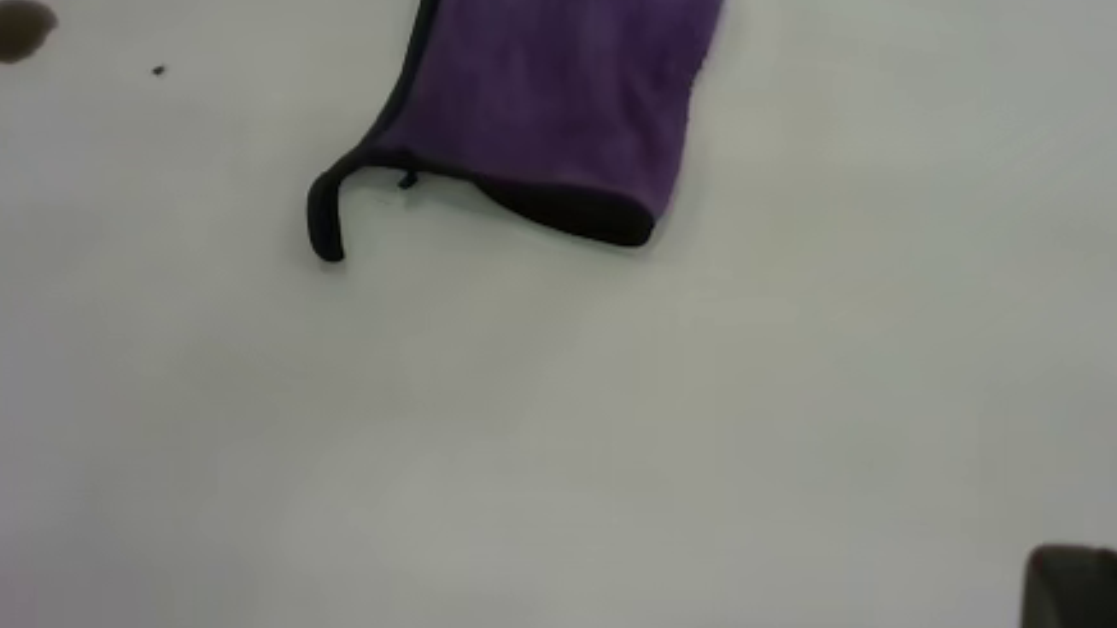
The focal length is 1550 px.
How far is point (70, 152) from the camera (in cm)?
55.3
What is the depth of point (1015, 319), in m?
0.534
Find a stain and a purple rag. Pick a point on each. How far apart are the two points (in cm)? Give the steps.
Stain: pixel (3, 34), depth ≈ 57.8 cm
Purple rag: pixel (557, 55), depth ≈ 57.3 cm
Offset across the image ≈ 20.4 cm
Depth offset = 57.8 − 57.3 = 0.5 cm
Total distance = √(offset across the image² + depth offset²) = √(20.4² + 0.5²) = 20.4 cm
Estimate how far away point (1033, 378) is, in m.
0.522
